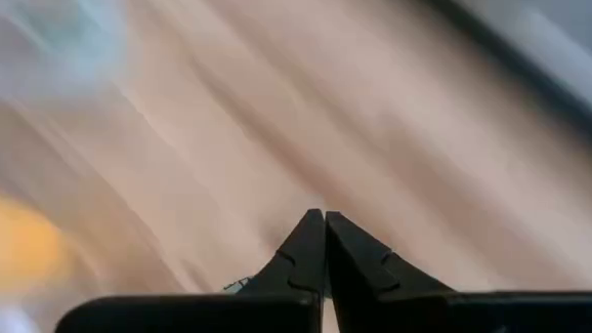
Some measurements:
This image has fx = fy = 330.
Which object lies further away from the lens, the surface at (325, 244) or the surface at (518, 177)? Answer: Looks like the surface at (518, 177).
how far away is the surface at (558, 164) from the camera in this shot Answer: The camera is 212 mm from the surface at (558, 164).
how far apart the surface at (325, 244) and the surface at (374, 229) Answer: Approximately 139 mm.
